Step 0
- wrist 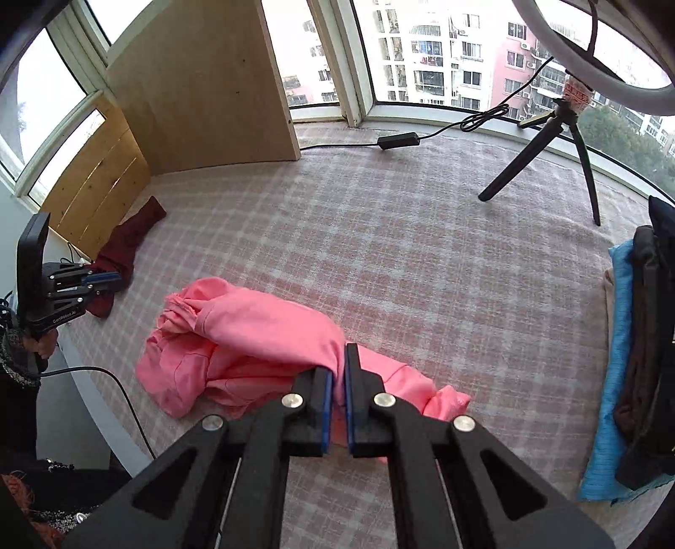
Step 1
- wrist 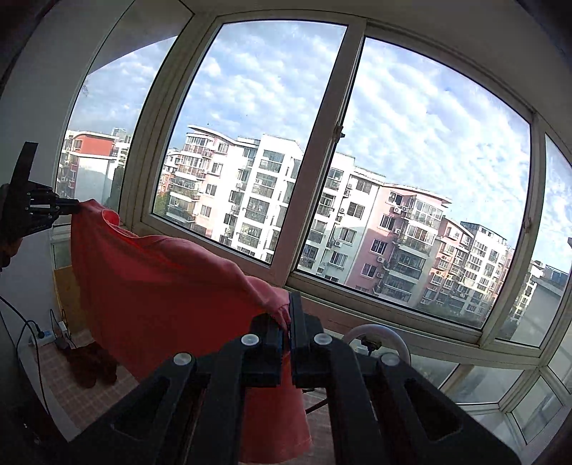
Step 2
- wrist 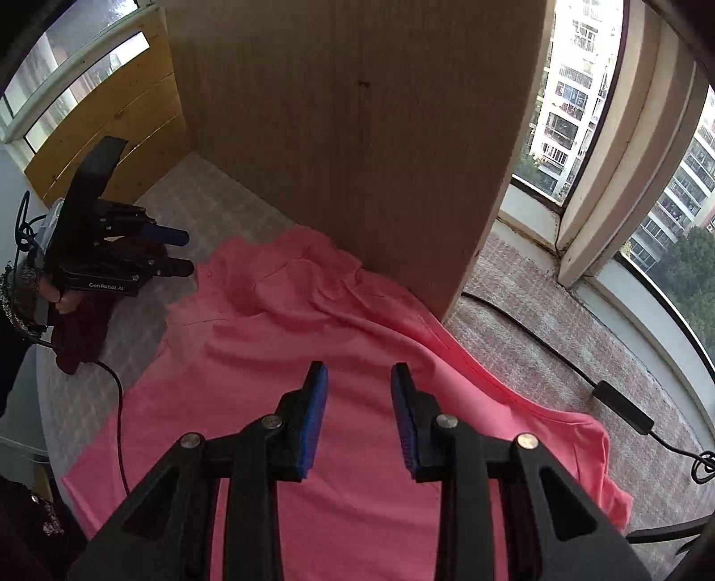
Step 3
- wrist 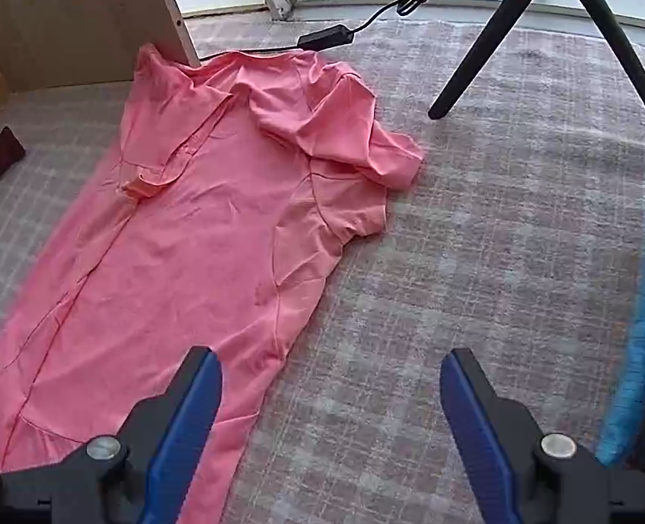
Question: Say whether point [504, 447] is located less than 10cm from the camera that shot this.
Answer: Yes

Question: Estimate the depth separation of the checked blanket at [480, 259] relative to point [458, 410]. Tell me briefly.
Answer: Around 22.7cm deeper.

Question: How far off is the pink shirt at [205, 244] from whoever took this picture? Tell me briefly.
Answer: 40.1cm, roughly.

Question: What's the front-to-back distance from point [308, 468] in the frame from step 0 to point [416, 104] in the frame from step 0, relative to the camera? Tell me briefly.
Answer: Approximately 22.3cm.

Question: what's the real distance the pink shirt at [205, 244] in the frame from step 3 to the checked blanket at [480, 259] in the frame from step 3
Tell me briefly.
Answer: Roughly 22.9cm in a straight line.

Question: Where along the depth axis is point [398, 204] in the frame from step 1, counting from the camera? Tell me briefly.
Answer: 55.4cm.

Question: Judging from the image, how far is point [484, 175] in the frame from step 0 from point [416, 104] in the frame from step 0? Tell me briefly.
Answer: It comes to 23.0cm.

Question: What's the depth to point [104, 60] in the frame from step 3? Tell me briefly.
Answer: It's about 57.9cm away.

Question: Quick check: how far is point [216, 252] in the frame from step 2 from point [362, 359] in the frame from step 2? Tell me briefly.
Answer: approx 18.6cm

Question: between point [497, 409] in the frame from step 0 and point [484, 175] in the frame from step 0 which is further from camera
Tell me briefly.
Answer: Point [484, 175] in the frame from step 0.

